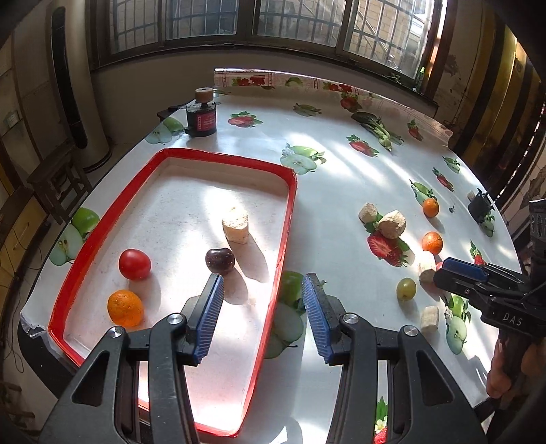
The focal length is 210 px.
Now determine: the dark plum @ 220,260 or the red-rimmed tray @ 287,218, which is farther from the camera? The red-rimmed tray.
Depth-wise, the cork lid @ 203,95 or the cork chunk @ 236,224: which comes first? The cork chunk.
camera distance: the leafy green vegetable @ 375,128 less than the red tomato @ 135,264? No.
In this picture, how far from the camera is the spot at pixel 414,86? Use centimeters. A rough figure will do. 92 cm.
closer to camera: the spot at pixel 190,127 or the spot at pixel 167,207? The spot at pixel 167,207.
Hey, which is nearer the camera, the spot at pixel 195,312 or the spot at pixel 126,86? The spot at pixel 195,312.
